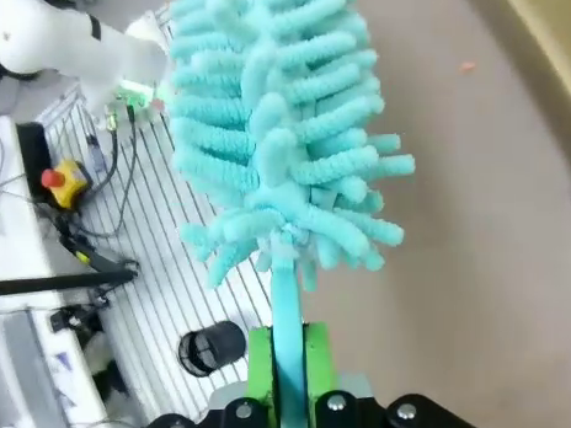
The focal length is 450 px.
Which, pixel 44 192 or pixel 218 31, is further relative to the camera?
pixel 44 192

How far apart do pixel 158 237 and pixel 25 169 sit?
394mm

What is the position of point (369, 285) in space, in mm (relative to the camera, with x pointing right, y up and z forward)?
(107, -91, 552)

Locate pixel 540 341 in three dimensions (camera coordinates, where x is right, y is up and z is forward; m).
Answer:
(0.312, -0.153, 0.462)

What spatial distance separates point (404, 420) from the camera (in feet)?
0.310

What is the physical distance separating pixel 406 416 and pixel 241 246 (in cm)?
6.6

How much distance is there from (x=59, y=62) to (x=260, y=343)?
2.290ft

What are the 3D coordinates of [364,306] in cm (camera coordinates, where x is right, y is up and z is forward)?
(10.2, -11.9, 55.3)

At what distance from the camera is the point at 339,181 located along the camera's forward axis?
0.120m

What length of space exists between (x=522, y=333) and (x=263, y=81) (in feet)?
1.631

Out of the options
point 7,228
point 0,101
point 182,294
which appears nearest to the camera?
point 182,294

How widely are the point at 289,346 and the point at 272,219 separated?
39 millimetres

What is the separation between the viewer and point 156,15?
2.921ft

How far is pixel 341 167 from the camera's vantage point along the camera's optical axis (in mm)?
117

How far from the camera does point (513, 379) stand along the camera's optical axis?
18.59 inches

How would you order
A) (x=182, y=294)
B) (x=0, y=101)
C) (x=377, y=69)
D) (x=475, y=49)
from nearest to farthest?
(x=475, y=49) < (x=377, y=69) < (x=182, y=294) < (x=0, y=101)

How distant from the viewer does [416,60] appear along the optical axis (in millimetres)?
536

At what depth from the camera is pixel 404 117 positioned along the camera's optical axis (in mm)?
542

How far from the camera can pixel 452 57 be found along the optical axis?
51.7cm

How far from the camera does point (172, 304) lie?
836 millimetres

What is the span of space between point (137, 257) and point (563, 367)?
78.1 cm

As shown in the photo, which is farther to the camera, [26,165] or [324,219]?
[26,165]

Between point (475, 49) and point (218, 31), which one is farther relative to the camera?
point (475, 49)
